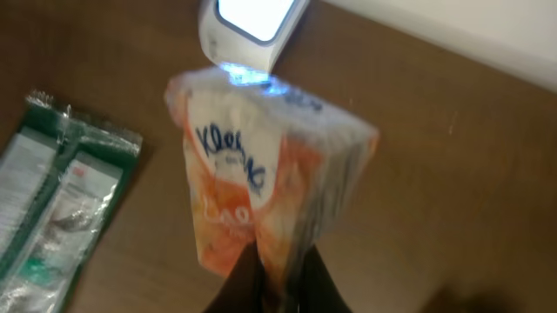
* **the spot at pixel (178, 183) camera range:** 33.2 cm
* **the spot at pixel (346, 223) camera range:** 33.2 cm
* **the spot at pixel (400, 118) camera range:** 35.0 cm
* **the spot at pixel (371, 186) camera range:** 33.8 cm
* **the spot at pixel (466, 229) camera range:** 33.4 cm
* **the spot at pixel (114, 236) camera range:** 32.2 cm
